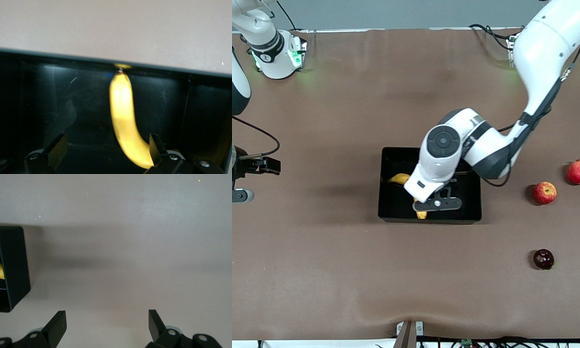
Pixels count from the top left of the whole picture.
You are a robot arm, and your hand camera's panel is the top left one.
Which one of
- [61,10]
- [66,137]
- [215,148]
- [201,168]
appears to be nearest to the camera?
[201,168]

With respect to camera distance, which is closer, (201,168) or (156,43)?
(201,168)

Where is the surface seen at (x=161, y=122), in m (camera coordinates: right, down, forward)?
(0.082, 0.062, 0.262)

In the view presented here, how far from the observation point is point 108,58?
244mm

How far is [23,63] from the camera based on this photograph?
9.46 inches

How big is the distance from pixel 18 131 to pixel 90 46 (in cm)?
19.8

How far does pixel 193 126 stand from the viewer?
0.237 m

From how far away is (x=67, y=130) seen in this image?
258mm

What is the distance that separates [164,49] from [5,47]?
27.4cm

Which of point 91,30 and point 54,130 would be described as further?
point 54,130

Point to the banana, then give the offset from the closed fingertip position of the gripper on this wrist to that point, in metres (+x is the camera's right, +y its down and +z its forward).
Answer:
(125, 120), offset (0.023, -0.013, 0.054)

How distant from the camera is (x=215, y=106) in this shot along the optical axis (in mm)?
202

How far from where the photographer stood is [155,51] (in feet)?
0.803

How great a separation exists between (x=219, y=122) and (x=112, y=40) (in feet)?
0.663

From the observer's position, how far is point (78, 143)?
0.262 metres

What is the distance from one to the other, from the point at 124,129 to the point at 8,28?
0.839 feet

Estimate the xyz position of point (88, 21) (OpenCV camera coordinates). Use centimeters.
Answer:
(-4.9, -11.2, 23.5)

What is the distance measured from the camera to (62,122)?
25.6 cm
